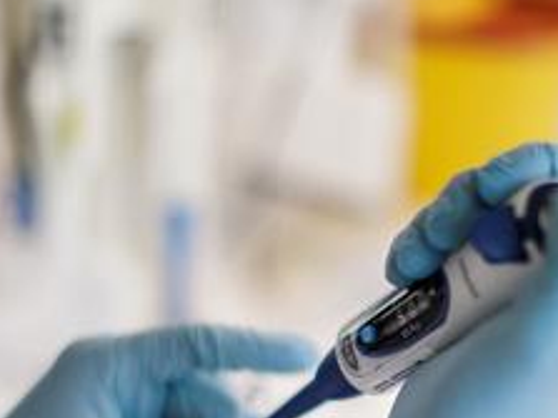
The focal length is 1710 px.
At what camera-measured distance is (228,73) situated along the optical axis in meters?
2.14

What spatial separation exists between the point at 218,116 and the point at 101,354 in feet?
3.36

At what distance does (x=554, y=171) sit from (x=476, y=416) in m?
0.15

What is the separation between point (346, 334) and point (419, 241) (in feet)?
0.24

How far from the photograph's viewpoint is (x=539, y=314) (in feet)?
2.99

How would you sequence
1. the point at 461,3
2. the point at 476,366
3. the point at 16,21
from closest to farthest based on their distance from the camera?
1. the point at 476,366
2. the point at 16,21
3. the point at 461,3

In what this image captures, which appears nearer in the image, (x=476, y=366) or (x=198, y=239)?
(x=476, y=366)

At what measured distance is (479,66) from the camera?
195 cm

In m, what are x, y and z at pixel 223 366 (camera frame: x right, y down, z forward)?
(-0.04, 0.11, 1.15)

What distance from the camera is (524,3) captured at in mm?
2058

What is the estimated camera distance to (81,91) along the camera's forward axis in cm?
170

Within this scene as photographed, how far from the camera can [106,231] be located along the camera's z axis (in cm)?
179

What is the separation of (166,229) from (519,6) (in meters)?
0.59

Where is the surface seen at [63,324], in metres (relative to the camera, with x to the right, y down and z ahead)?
(-0.22, 0.12, 1.77)

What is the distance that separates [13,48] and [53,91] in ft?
0.19

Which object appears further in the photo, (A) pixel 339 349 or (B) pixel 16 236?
(B) pixel 16 236

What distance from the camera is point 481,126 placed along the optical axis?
77.3 inches

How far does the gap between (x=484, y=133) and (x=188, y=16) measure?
16.0 inches

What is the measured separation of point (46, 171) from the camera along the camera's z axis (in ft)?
5.67

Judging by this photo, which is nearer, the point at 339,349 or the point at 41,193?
the point at 339,349

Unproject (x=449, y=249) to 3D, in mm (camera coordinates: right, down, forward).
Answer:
(98, 23, 982)

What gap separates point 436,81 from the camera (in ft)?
6.49

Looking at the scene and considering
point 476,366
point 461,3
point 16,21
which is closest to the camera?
point 476,366
